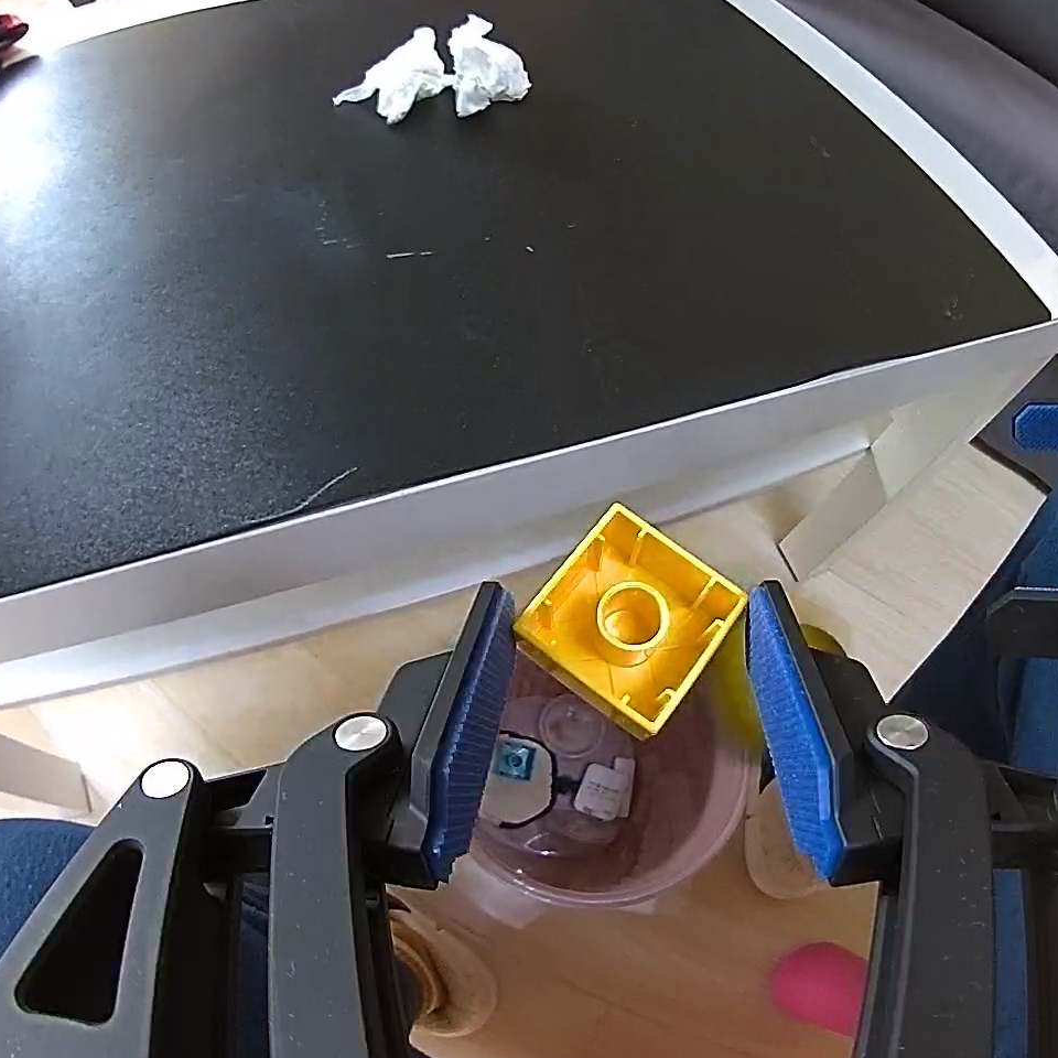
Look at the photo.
In image terms, the vertical direction the yellow toy brick @ [632, 618] must move to reach the tissue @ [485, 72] is up.
Distance to the camera of the yellow toy brick @ [632, 618], compared with the tissue: closer.
